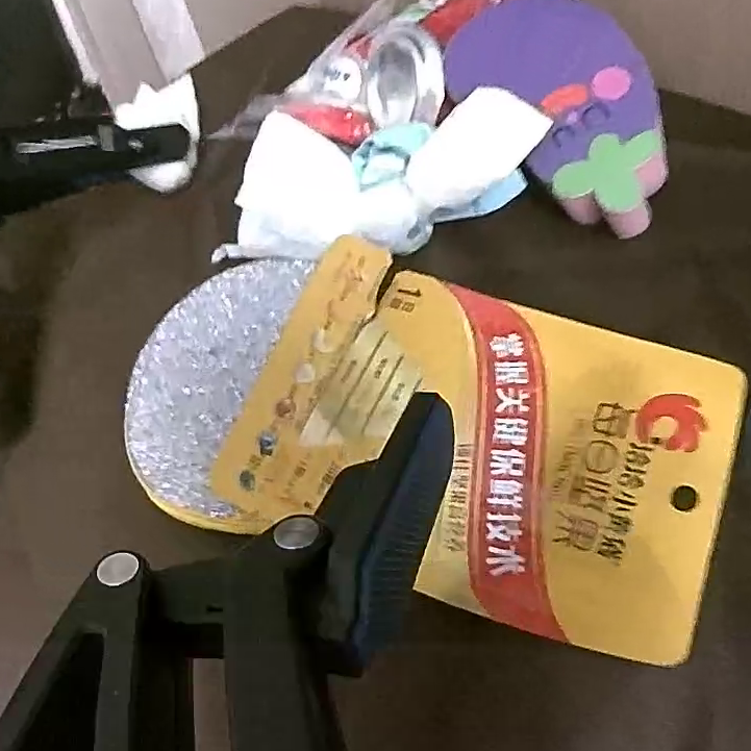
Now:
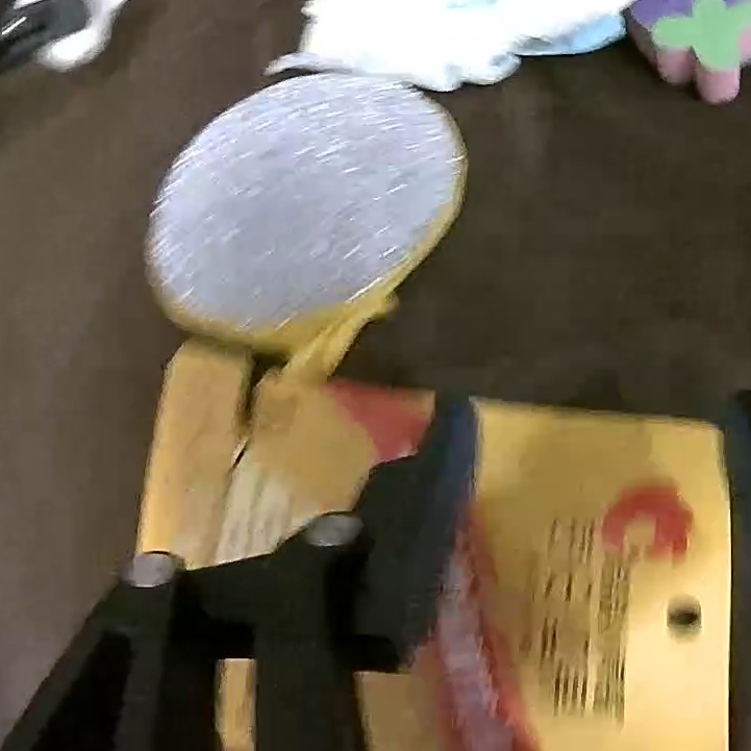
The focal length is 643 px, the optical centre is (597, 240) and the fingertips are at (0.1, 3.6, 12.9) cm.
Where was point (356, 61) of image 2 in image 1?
[285, 248]
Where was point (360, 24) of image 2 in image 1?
[284, 211]
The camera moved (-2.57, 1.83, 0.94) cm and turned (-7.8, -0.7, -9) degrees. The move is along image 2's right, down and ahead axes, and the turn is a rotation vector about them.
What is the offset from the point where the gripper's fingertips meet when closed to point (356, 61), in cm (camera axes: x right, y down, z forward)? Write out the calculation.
In image 1: (285, 248)
Lens distortion: too large to triangulate
Depth ≈ 21.1 cm
Right of the camera ≈ -8.6 cm
Down from the camera ≈ -6.4 cm
From the fingertips = (right, down, depth) - fingertips = (-8.6, -6.4, 21.1) - (0.1, 3.6, 12.9) = (-8.7, -10.0, 8.2) cm
Between the fingers? no
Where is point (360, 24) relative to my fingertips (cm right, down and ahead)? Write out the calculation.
In image 1: (284, 211)
Lens distortion: too large to triangulate
Depth ≈ 21.3 cm
Right of the camera ≈ -8.6 cm
Down from the camera ≈ -7.9 cm
From the fingertips = (right, down, depth) - fingertips = (-8.6, -7.9, 21.3) - (0.1, 3.6, 12.9) = (-8.7, -11.5, 8.4) cm
Between the fingers? no
